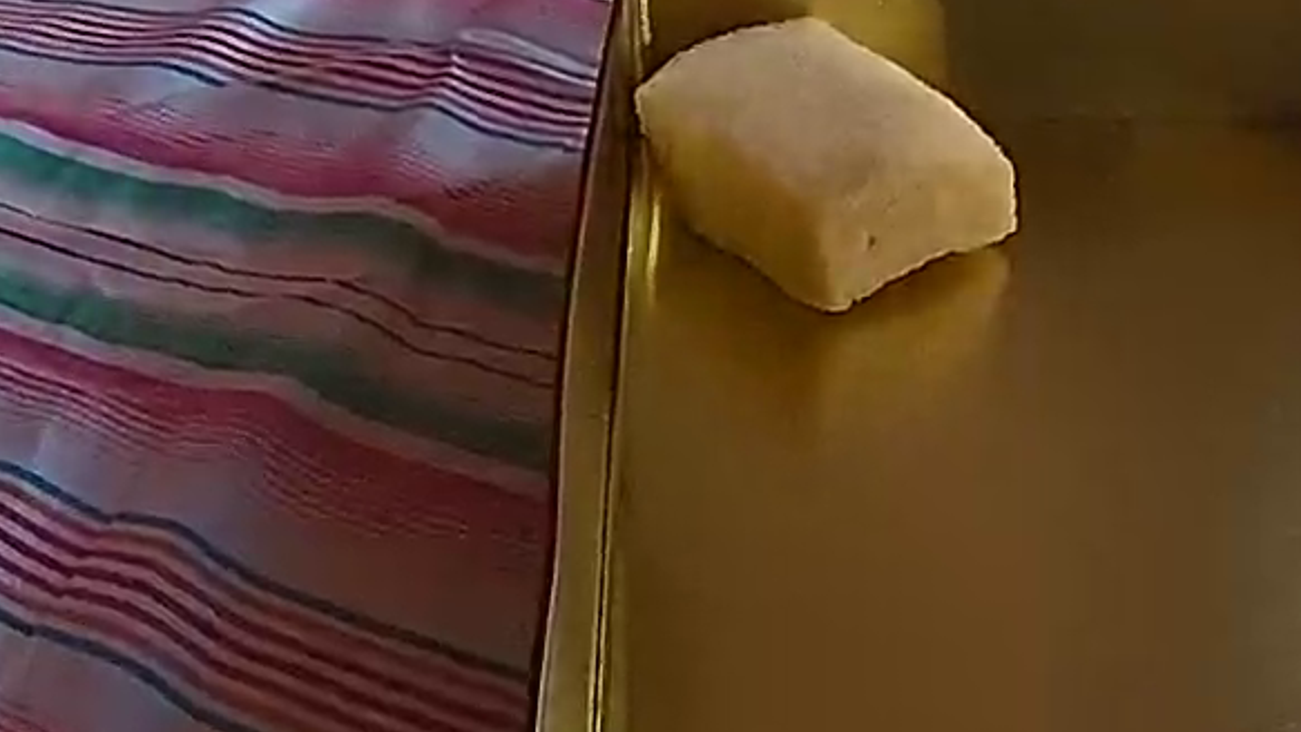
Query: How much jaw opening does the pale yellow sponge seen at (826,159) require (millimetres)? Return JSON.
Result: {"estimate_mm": 78}
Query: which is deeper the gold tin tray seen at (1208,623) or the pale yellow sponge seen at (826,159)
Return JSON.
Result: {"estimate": "pale yellow sponge"}
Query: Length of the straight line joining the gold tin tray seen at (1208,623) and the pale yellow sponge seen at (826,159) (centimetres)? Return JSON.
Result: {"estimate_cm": 12.5}
